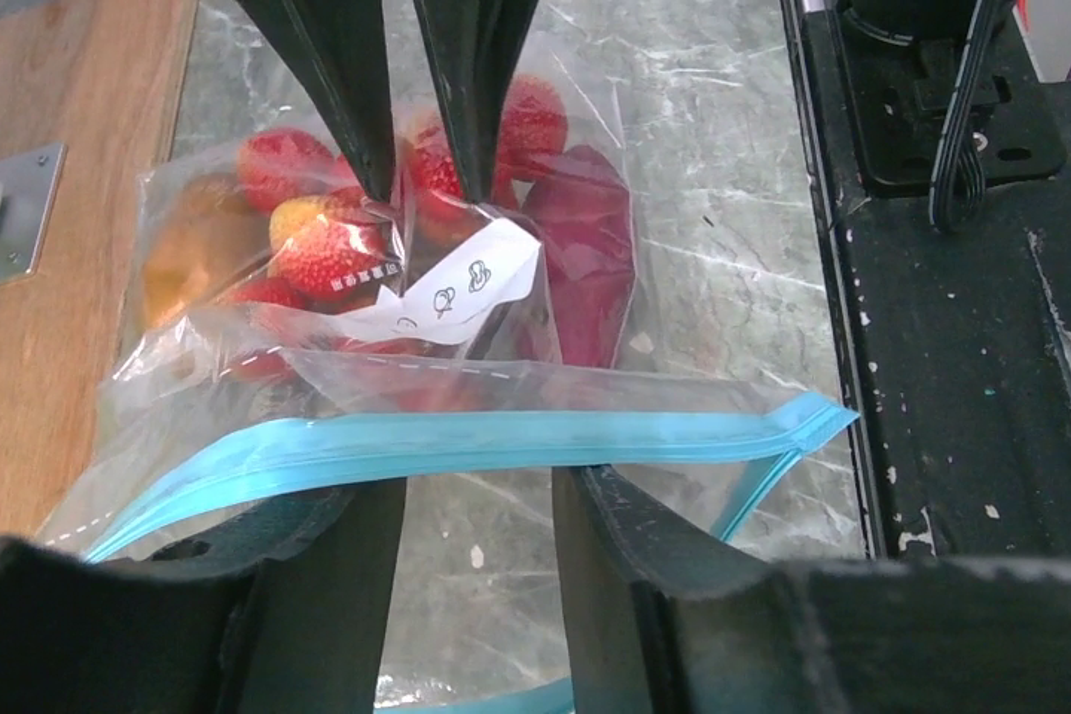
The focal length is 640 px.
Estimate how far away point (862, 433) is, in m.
0.227
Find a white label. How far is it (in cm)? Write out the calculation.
Position in the image: (478, 278)
Edge pixels: (376, 342), (539, 246)
Size in the image = √((539 - 376)² + (342 - 246)²) = 189 px
Actual size ≈ 5.9 cm
Distance = focal length × actual size / size in the image = 640 × 5.9 / 189 = 20.0 cm
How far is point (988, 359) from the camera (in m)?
0.226
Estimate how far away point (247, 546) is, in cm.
7.6
